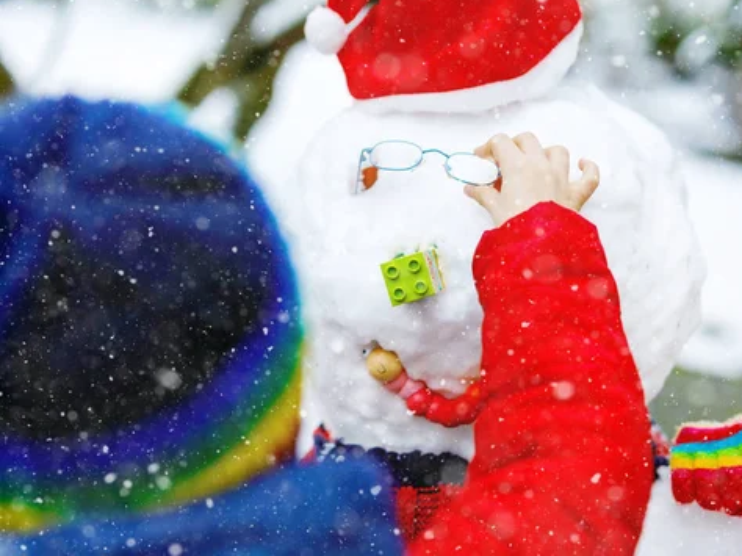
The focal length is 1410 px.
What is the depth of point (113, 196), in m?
0.999
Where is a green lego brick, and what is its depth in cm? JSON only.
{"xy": [412, 278], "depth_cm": 100.2}
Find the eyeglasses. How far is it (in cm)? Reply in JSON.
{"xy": [415, 157], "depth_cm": 104.3}
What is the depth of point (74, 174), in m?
0.998
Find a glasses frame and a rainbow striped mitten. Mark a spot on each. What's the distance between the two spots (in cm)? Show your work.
Glasses frame: at (418, 163), depth ≈ 104.0 cm
Rainbow striped mitten: at (728, 462), depth ≈ 101.7 cm
Gap in the image plane ≈ 31.1 cm
Depth gap = 104.0 − 101.7 = 2.3 cm
Distance = √(gap in the image plane² + depth gap²) = √(31.1² + 2.3²) = 31.2 cm
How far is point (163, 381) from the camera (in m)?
1.034
